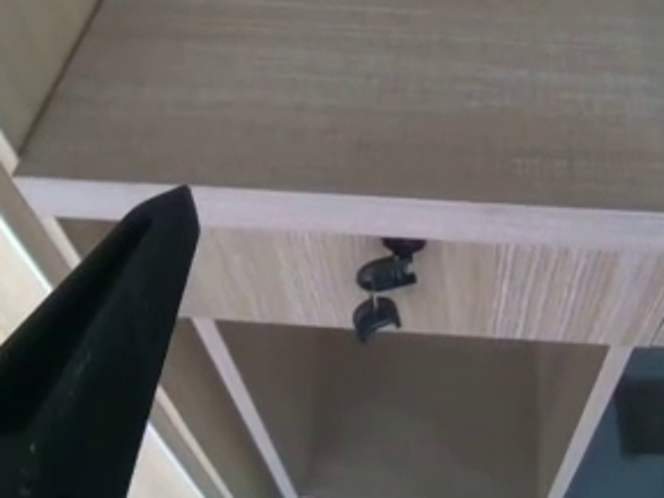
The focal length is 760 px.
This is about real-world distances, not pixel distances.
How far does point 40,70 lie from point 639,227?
0.266m

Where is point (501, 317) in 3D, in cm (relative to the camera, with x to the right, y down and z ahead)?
(8.9, 3.6, 38.6)

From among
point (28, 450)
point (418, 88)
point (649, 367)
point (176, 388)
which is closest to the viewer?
point (28, 450)

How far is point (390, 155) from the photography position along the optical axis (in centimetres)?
32.1

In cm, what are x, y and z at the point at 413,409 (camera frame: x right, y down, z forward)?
(9.1, 17.3, 80.8)

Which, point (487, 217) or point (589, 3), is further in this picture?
point (589, 3)

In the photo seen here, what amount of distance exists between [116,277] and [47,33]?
0.279m

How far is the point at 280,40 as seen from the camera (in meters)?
0.369

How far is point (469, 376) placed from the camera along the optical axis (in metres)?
0.823

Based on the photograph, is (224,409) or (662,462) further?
(662,462)

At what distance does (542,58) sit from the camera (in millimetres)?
349

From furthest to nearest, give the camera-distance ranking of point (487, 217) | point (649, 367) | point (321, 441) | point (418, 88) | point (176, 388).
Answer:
point (649, 367) > point (321, 441) > point (176, 388) > point (418, 88) > point (487, 217)

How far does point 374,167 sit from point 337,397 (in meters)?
0.544

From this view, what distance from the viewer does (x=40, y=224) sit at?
364 millimetres

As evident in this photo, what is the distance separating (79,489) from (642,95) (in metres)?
0.309

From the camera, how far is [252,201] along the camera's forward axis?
321 mm

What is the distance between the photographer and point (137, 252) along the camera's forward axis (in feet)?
0.358

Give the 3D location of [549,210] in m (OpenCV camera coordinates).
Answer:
(0.089, -0.015, 0.299)

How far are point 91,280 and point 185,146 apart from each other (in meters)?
0.236

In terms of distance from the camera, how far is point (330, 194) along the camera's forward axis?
1.024ft

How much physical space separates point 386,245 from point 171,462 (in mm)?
329

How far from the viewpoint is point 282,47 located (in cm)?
36.7

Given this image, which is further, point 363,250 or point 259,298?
point 259,298
